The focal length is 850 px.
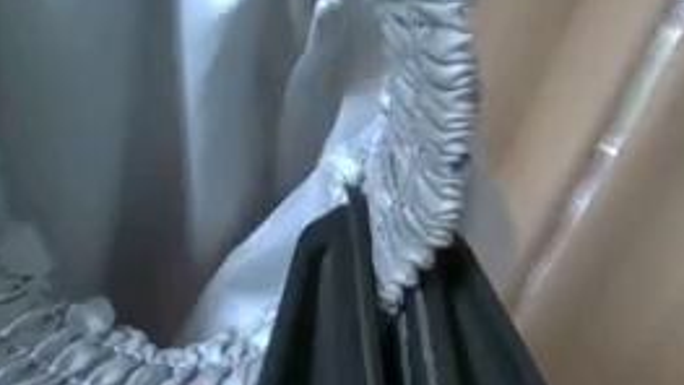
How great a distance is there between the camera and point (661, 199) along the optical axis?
2.650ft

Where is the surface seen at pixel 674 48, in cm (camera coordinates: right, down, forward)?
(27.9, -11.9, 73.1)

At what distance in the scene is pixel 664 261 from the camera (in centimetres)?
83.7

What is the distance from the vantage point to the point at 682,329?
2.821ft

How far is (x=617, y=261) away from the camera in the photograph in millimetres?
875

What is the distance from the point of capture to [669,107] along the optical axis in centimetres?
75.9

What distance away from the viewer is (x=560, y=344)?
0.997 m

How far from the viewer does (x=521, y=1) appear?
0.801m

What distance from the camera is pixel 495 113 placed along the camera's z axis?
90.2 centimetres

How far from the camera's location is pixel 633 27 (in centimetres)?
75.2
